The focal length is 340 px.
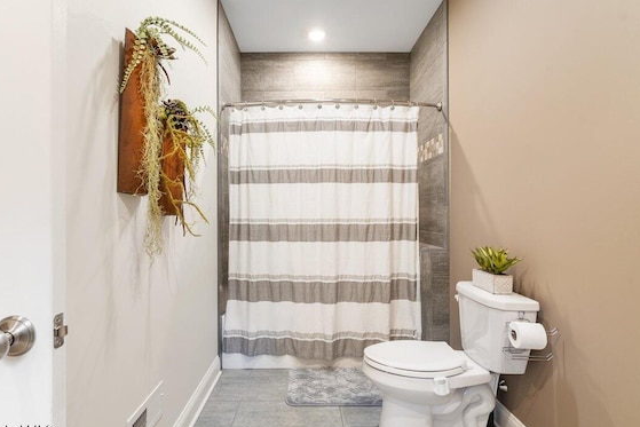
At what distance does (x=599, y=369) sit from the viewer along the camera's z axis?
1208 mm

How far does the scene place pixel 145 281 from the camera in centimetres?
123

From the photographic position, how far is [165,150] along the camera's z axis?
114 cm

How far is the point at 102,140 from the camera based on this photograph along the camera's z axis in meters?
0.96

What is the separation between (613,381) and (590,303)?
0.25m

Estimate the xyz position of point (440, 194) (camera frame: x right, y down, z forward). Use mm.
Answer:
(842, -139, 2408)

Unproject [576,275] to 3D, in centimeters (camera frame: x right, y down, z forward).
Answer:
(95, 23, 130)

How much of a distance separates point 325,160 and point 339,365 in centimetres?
144

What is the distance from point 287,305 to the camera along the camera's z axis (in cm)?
233

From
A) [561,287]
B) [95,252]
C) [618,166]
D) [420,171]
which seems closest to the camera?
[95,252]

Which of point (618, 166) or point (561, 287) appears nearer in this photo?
point (618, 166)

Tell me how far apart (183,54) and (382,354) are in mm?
1694

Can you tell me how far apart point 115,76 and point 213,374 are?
184cm

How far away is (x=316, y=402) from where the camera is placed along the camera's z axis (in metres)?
1.97

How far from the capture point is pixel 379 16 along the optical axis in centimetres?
251

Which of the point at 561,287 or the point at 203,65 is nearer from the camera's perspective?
the point at 561,287

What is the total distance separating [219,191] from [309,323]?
1.10m

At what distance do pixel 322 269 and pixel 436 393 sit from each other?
1.06 meters

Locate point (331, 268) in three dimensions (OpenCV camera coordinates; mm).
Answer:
(72, 375, 2311)

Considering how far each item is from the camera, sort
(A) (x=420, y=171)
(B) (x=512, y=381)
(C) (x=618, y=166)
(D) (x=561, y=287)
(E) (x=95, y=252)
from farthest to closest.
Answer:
(A) (x=420, y=171) → (B) (x=512, y=381) → (D) (x=561, y=287) → (C) (x=618, y=166) → (E) (x=95, y=252)

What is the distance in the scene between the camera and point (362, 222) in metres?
2.31

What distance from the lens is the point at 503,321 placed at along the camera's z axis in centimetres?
147

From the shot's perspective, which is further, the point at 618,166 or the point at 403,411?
the point at 403,411
